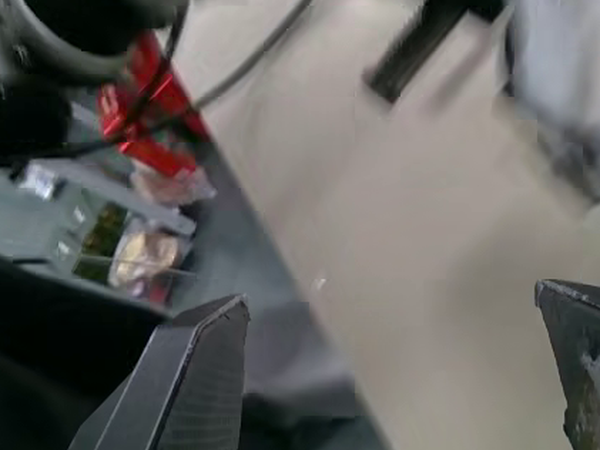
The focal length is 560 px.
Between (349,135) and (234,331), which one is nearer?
(234,331)

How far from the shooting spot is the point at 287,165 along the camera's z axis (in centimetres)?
28.9

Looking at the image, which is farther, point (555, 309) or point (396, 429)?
point (396, 429)

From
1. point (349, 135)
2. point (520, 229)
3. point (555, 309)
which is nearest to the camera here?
point (555, 309)

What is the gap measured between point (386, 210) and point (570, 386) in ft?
0.50

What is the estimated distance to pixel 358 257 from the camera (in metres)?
0.23

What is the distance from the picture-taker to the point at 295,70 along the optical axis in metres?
0.32

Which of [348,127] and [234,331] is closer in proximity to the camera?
[234,331]

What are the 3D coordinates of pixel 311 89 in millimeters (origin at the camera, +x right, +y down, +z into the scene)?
(7, -71, 301)

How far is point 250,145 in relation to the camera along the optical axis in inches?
12.49

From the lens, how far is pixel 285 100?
0.31 meters

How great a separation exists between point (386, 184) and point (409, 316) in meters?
0.06

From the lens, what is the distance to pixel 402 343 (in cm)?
20.0

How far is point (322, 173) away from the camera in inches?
10.59

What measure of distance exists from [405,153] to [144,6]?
0.392 feet

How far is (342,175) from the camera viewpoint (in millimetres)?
259

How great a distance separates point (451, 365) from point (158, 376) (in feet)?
0.44

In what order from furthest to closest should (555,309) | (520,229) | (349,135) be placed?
(349,135)
(520,229)
(555,309)

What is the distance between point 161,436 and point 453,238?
0.16 meters

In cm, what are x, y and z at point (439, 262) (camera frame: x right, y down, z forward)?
(5.2, 1.4, 20.3)

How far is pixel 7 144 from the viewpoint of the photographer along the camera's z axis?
26.6cm

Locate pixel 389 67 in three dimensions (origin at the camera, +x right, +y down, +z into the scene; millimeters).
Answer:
(29, -51, 183)

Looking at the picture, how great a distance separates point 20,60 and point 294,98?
5.02 inches
